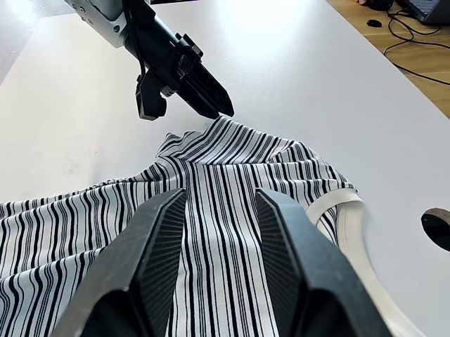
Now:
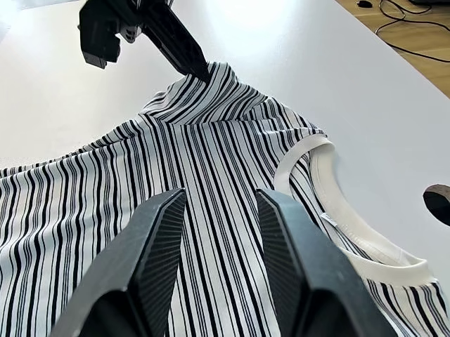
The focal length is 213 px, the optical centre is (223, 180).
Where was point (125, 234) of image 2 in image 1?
on the gripper
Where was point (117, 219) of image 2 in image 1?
hidden
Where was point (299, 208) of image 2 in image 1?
on the gripper
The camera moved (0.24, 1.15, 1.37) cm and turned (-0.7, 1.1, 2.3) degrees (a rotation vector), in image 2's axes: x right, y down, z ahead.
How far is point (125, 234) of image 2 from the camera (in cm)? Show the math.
Same point in image 1: it moves with the camera, so can't triangulate
Depth ~ 6.7 cm
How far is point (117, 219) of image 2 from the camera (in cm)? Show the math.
Same point in image 1: hidden, so can't triangulate
Depth ~ 20.6 cm
